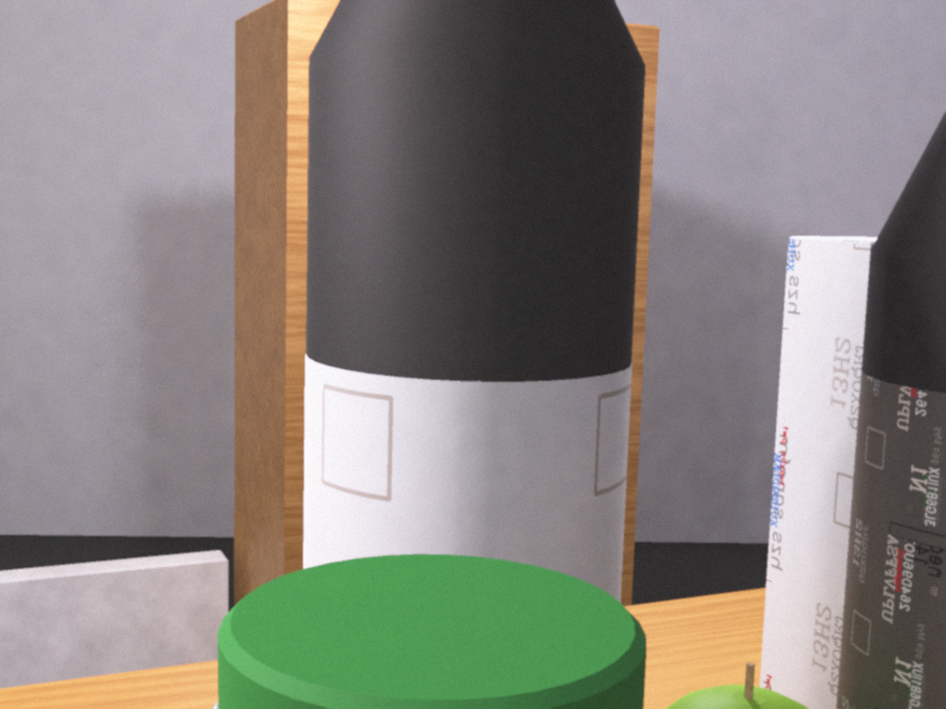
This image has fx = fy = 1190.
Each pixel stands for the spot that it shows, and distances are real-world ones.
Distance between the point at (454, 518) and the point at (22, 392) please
3.107m

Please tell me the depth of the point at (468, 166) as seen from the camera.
0.274m

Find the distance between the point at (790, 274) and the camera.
0.446m

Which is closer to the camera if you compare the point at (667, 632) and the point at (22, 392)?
the point at (667, 632)

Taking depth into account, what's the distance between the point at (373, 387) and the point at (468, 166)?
0.058m

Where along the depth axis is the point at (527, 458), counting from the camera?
0.286m

